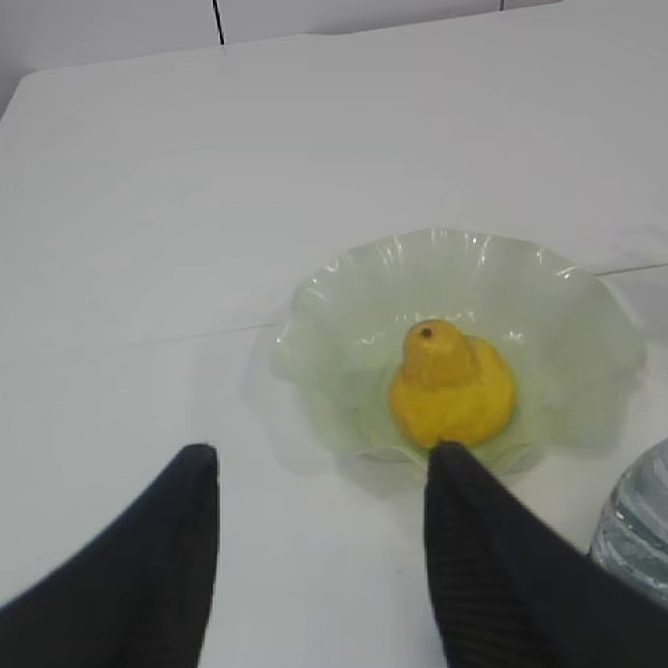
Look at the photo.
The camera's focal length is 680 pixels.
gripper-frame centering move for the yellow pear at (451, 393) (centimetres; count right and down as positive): (7.6, 10.7)
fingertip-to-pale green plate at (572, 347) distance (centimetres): 36.2
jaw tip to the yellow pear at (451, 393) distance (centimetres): 27.4
